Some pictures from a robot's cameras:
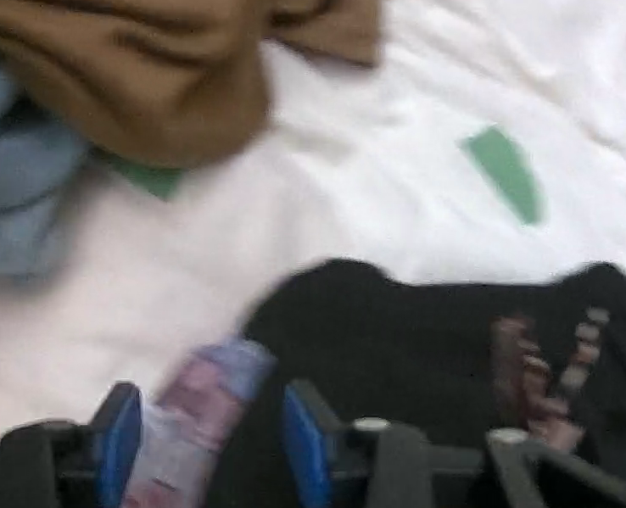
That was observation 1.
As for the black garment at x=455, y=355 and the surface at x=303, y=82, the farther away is the surface at x=303, y=82.
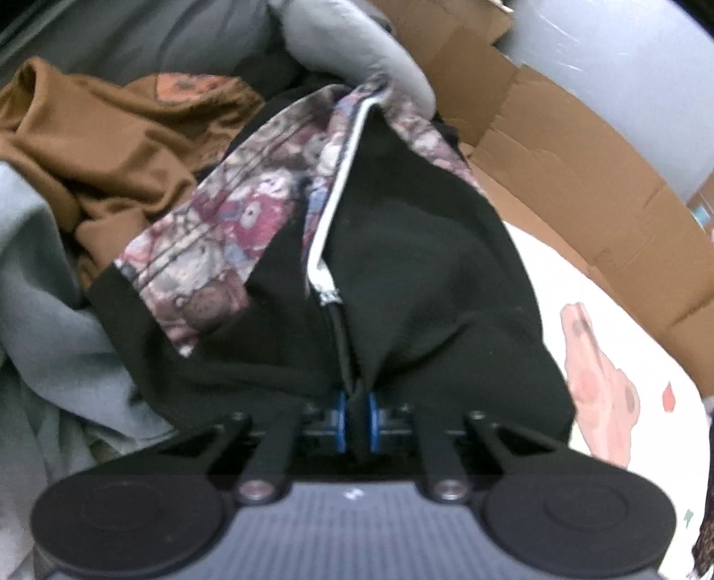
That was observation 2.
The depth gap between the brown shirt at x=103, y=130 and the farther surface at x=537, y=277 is twenty-three centimetres.
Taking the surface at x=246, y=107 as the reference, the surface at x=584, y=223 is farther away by twenty-one centimetres.
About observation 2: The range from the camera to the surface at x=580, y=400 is thirty centimetres.
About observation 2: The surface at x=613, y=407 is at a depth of thirty-one centimetres.
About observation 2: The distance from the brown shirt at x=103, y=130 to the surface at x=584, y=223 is sixty-four centimetres.
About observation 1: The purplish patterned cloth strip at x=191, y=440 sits eighteen centimetres from the camera.
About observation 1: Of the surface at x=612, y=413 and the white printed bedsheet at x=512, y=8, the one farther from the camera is the white printed bedsheet at x=512, y=8.
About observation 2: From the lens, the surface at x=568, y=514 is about five centimetres away.
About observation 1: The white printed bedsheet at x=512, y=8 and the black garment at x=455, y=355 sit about twenty-three centimetres from each other.
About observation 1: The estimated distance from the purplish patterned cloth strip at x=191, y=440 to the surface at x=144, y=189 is ten centimetres.
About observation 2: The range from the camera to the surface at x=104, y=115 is fifteen centimetres.
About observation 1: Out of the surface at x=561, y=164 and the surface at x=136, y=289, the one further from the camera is the surface at x=561, y=164.
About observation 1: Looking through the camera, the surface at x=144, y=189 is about twenty-three centimetres away.
